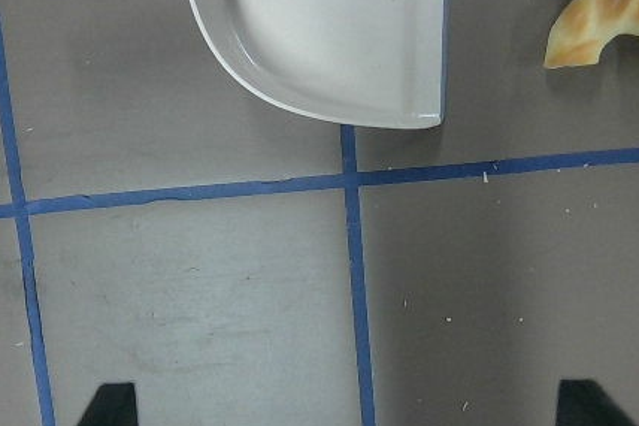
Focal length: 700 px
Tapping the croissant seen at column 621, row 6 on its left edge sends it which way, away from the centre or toward the centre of the image?
Answer: away from the centre
Which image half, left or right, should the arm drop a lid in so it is on the other side from the croissant seen at column 621, row 6?
Answer: left
